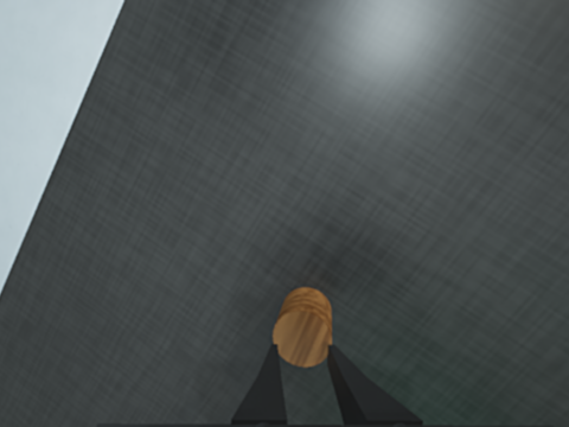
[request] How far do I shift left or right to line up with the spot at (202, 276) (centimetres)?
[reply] 5.4 cm to the left.
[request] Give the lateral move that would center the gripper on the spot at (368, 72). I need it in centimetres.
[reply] 3.7 cm to the right.
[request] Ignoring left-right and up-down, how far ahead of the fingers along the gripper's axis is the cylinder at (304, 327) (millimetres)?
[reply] 16 mm.
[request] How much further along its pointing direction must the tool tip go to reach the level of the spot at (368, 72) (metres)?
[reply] 0.044 m.
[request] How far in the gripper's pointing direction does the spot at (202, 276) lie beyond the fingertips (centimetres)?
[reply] 6.1 cm.
